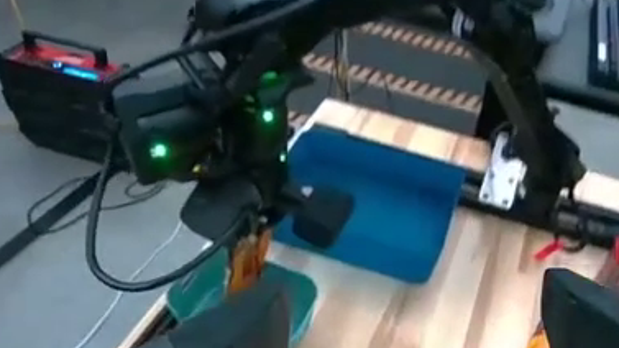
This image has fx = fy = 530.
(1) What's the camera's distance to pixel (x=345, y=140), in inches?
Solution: It's 32.2 inches away.
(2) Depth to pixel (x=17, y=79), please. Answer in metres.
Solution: Estimated at 2.096 metres.
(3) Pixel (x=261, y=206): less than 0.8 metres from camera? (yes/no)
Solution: Yes.
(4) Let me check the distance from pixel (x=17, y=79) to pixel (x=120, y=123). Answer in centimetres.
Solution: Best guess: 196.4 centimetres.
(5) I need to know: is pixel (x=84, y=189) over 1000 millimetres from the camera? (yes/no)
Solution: Yes.
